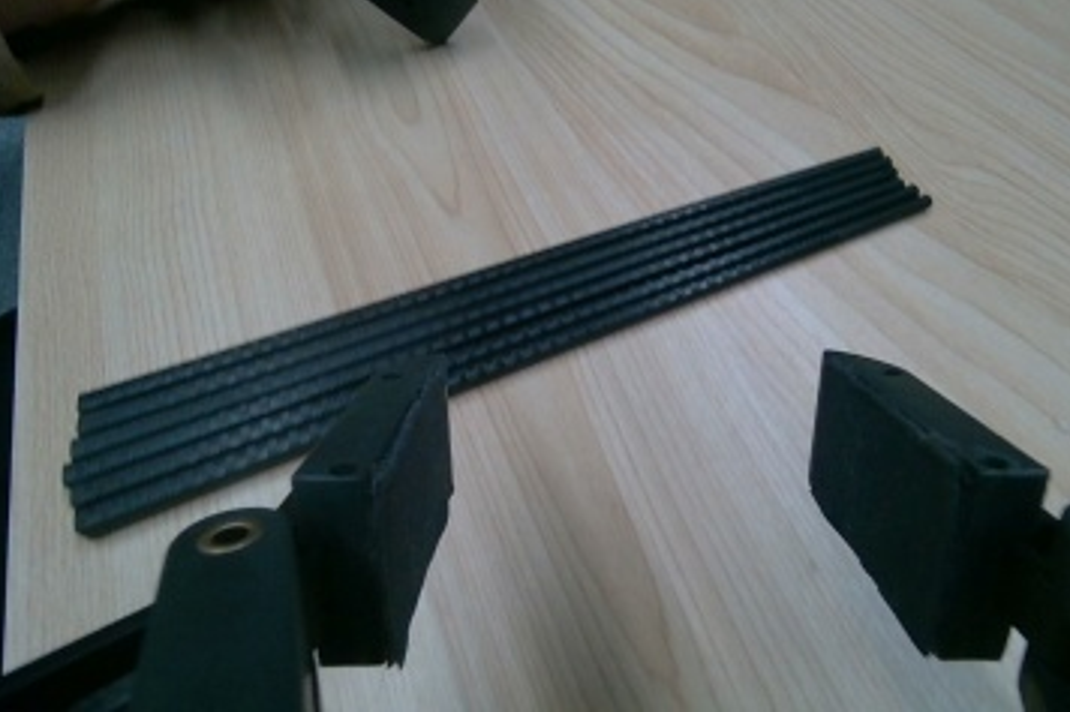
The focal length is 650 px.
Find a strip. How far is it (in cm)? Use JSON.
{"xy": [217, 419], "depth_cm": 15.7}
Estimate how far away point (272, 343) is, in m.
0.169
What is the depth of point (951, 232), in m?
0.192
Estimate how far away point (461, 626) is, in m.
0.134
